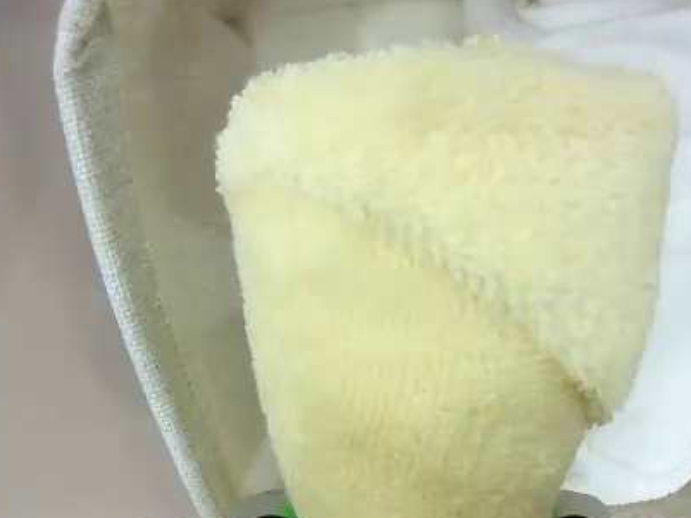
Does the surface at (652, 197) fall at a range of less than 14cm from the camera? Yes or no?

Yes.

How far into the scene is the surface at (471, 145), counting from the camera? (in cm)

7.9cm.

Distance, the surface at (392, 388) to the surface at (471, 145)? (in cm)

3.6cm.

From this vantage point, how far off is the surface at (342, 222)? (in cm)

8.5cm.

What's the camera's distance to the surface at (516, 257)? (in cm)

8.0cm.

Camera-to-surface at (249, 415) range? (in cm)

18.4cm.

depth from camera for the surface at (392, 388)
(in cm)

9.0cm.

